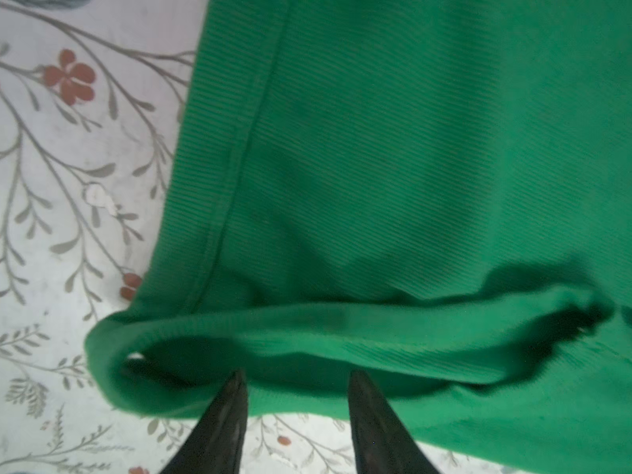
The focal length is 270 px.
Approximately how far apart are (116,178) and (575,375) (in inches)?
7.91

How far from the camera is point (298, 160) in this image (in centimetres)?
9.7

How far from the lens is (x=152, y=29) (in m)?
0.083

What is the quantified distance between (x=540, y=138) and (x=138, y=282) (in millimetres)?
164

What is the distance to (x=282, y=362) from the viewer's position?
0.393 ft

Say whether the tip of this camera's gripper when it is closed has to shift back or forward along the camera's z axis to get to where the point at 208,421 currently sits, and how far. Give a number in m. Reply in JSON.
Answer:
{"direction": "back", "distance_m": 0.026}

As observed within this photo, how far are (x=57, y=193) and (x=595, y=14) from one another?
19.5 cm

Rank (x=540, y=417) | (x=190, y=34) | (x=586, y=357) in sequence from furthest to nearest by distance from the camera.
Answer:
(x=540, y=417) → (x=586, y=357) → (x=190, y=34)

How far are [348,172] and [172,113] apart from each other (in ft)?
0.217

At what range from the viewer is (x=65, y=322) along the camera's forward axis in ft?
0.358

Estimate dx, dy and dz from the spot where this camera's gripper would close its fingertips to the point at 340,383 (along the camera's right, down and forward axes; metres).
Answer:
(0.017, 0.013, 0.030)

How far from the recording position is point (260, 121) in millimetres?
93

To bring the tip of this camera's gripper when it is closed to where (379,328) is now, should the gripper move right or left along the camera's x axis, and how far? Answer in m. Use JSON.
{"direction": "right", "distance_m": 0.031}

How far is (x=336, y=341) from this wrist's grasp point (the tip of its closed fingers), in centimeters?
2.3

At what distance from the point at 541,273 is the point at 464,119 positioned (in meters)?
0.072

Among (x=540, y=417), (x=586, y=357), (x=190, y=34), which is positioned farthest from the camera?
(x=540, y=417)

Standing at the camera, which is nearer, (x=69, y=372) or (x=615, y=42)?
(x=615, y=42)

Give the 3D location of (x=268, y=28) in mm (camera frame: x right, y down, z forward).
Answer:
(-16, -64, 85)

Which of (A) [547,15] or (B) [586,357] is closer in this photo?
(A) [547,15]

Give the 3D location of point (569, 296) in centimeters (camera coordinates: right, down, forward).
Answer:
(10.5, 2.3, 11.6)

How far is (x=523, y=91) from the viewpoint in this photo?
94 mm

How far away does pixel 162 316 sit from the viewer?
0.103m

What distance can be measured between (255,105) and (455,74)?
0.068m

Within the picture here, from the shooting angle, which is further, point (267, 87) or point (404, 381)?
point (404, 381)

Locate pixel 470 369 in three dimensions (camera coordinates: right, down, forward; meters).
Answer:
(0.068, 0.055, 0.122)

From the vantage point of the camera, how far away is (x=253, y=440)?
0.461 feet

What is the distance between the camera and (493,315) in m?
0.116
